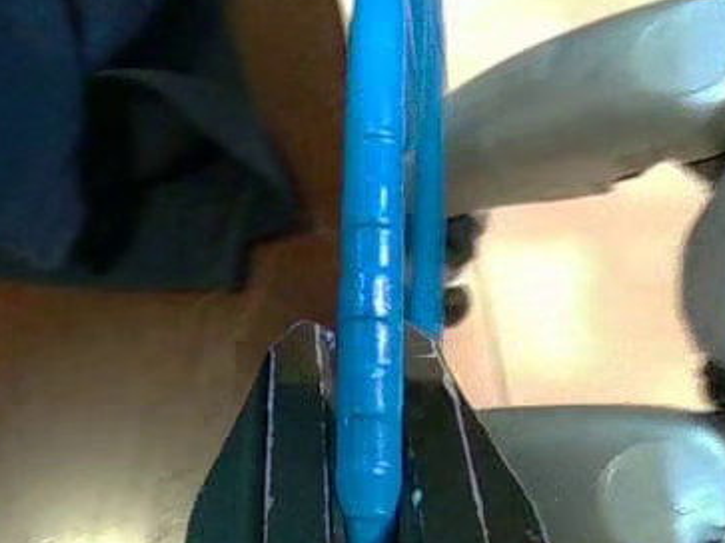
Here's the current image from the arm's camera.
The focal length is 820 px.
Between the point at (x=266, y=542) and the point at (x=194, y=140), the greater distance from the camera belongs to the point at (x=194, y=140).
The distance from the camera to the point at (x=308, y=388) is 85 mm.
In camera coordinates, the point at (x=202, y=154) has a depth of 270 mm.
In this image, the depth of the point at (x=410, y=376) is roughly 87 mm.
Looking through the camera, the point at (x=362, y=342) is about 75 mm away.
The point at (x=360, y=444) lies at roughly 74 mm from the camera.
